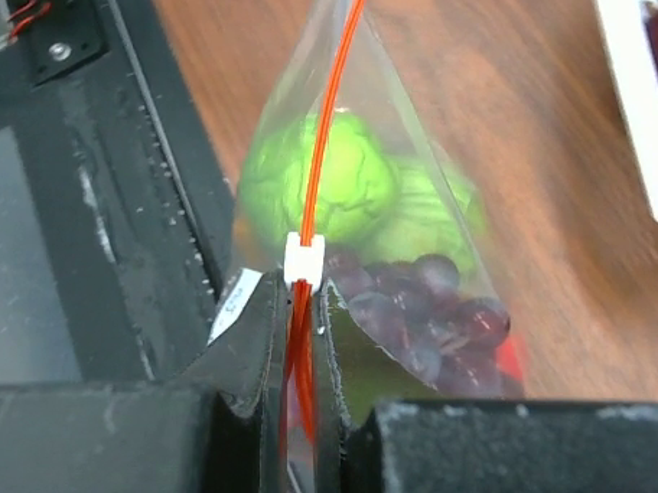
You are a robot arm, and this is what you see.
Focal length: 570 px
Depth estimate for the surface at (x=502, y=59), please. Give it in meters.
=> 0.379m
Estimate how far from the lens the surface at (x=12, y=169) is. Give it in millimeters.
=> 432mm
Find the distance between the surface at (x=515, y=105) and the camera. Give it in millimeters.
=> 373mm
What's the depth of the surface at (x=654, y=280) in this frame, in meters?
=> 0.345m
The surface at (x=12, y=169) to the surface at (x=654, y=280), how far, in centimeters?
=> 45.8cm
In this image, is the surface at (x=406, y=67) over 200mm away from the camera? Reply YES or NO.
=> YES
